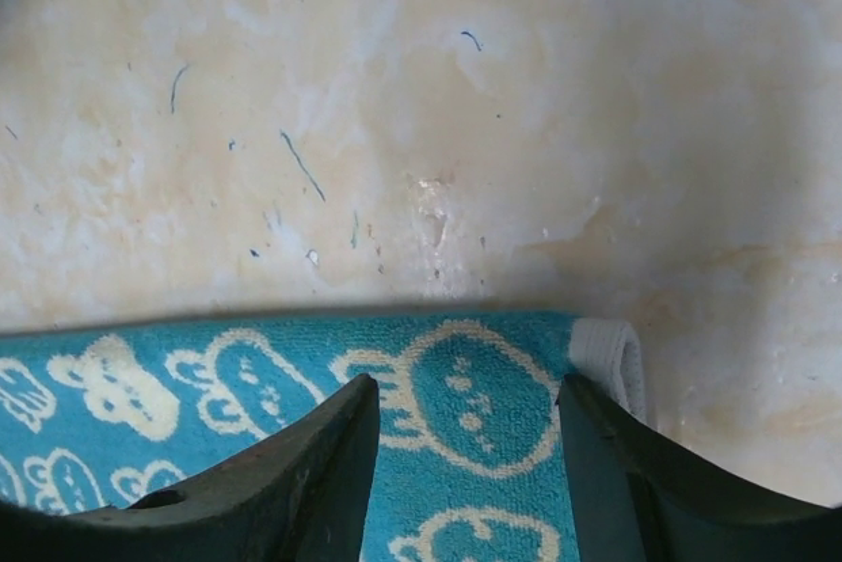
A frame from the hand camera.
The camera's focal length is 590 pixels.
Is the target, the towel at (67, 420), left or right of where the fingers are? Left.
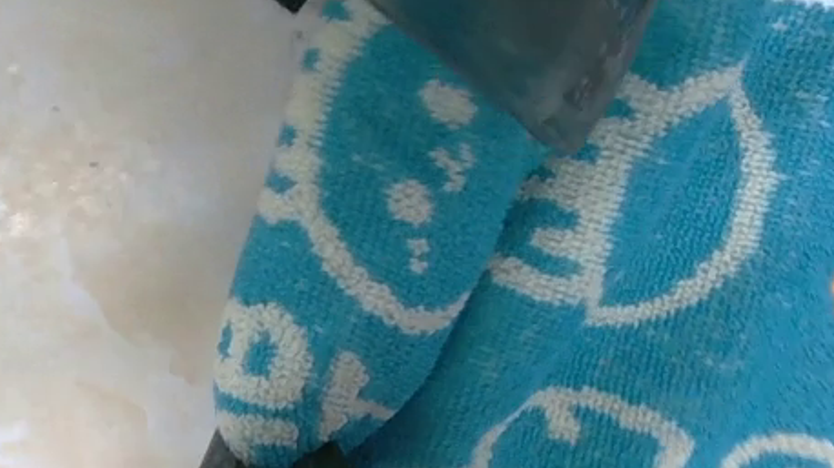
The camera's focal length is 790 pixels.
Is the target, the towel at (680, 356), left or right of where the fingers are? Right.
